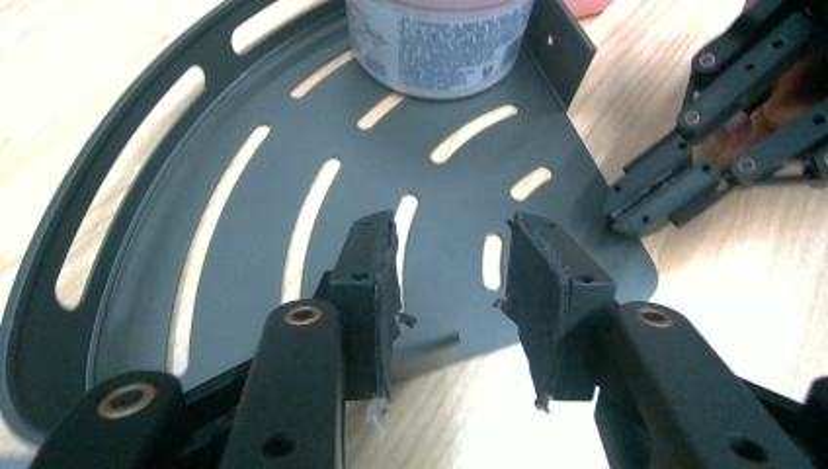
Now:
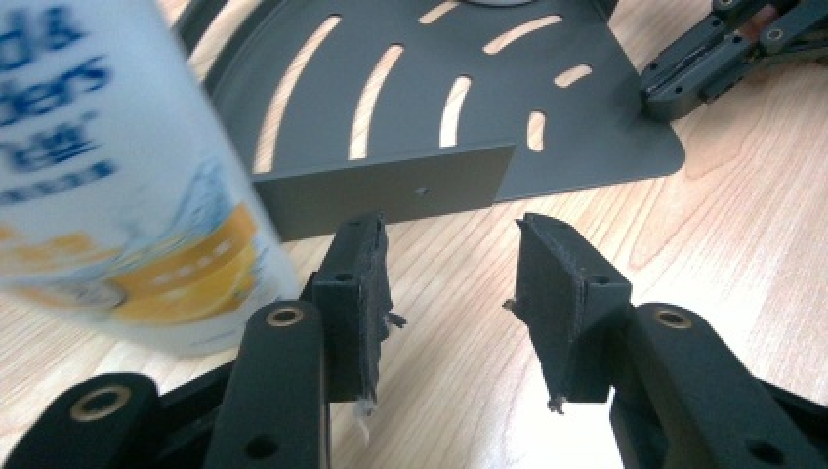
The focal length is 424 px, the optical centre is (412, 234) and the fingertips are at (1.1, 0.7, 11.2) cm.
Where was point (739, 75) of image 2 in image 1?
[710, 200]
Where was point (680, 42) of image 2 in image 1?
[645, 161]
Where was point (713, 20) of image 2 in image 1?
[679, 142]
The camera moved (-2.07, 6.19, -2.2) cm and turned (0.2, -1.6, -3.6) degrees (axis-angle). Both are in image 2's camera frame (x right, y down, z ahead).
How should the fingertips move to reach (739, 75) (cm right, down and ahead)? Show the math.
Match in image 1: (710, 200)
Lens distortion: small
Corrected for the turn = (710, 200) rotated by (-0.2, 1.6, 3.6) degrees = (730, 220)
Parallax in y = 220 - 75 = 145 px
Pixels from centre = 220 - 234 = -14 px
Depth = (focal length * move down - pixels from centre * move ahead) / parallax = (424 * 6.19 - (-14) * (-2.2)) / 145 = (2624.56 - 30.8) / 145 = 2593.76 / 145 = 17.9 cm
Right of the camera ~ 14.0 cm
Down from the camera ~ -6.8 cm
Offset = (right, down, depth) - fingertips = (14.0, -6.8, 17.9) - (1.1, 0.7, 11.2) = (12.9, -7.5, 6.7) cm
Between the fingers? no
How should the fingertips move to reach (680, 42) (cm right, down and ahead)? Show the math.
Match in image 1: (645, 161)
Lens distortion: small
Corrected for the turn = (645, 161) rotated by (-0.2, 1.6, 3.6) degrees = (665, 177)
Parallax in y = 177 - 42 = 135 px
Pixels from centre = 177 - 234 = -57 px
Depth = (focal length * move down - pixels from centre * move ahead) / parallax = (424 * 6.19 - (-57) * (-2.2)) / 135 = (2624.56 - 125.4) / 135 = 2499.16 / 135 = 18.5 cm
Right of the camera ~ 11.9 cm
Down from the camera ~ -8.5 cm
Offset = (right, down, depth) - fingertips = (11.9, -8.5, 18.5) - (1.1, 0.7, 11.2) = (10.8, -9.2, 7.3) cm
Between the fingers? no
